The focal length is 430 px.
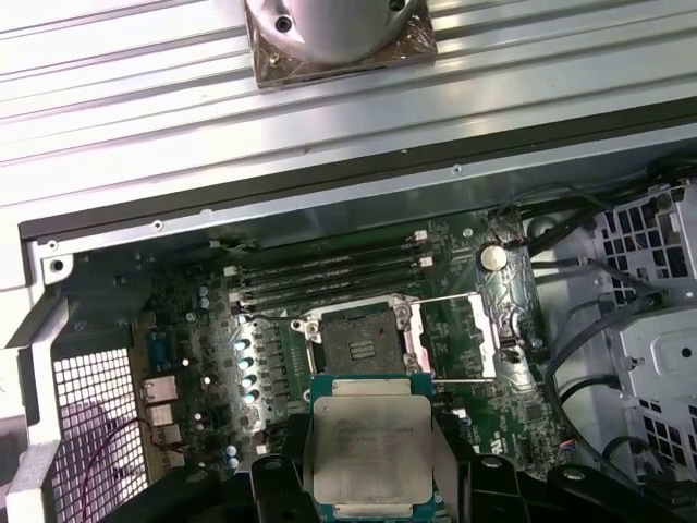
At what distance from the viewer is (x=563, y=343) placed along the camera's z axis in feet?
1.136

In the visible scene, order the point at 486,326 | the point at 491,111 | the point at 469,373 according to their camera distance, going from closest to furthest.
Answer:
the point at 486,326 < the point at 469,373 < the point at 491,111

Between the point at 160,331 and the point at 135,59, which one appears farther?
the point at 135,59

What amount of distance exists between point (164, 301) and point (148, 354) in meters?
0.043

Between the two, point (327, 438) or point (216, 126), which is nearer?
point (327, 438)

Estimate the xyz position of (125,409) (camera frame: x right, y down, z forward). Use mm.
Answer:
(-148, 96, 288)

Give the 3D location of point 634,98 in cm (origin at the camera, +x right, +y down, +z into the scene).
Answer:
(24.4, -14.2, 36.1)

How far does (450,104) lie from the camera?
373 millimetres

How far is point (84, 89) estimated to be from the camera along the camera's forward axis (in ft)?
1.238

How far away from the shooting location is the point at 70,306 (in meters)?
0.216

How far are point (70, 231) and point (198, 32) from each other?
0.884ft

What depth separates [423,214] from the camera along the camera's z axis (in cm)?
32.7

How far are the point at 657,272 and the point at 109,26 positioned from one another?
485 mm

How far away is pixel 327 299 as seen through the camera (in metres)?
0.339

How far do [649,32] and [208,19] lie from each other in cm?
38.8

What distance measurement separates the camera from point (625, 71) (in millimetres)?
367

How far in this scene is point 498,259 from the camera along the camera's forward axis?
1.100 feet

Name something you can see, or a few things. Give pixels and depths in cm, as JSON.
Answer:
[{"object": "cpu cover", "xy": [457, 339], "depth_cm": 33.6}]
